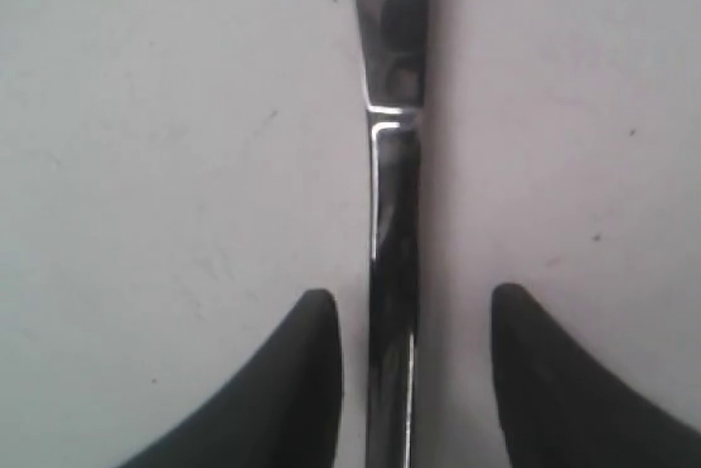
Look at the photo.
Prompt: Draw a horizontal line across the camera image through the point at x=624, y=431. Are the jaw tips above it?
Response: Yes.

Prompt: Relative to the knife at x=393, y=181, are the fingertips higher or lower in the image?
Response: Lower.

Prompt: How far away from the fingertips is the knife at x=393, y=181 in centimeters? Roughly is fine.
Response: 4 cm.

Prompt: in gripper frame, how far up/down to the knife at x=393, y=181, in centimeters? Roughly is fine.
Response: Up: 3 cm.

